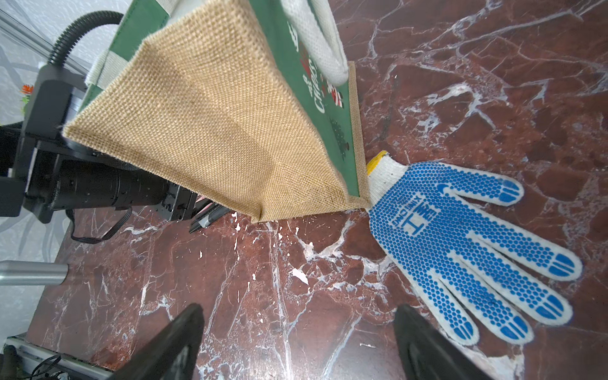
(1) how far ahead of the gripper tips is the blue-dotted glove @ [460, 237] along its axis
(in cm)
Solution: 12.4 centimeters.
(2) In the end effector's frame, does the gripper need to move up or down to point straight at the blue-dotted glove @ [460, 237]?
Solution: Down.
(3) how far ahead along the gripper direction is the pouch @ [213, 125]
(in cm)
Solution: 13.4 centimeters.
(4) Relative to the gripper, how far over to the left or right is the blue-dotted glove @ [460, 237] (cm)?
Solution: 17.6 centimeters right.
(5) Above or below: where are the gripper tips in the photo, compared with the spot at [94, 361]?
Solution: Above.
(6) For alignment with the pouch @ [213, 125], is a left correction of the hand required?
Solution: Yes.
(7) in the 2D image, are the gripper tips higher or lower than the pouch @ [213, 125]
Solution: Lower.
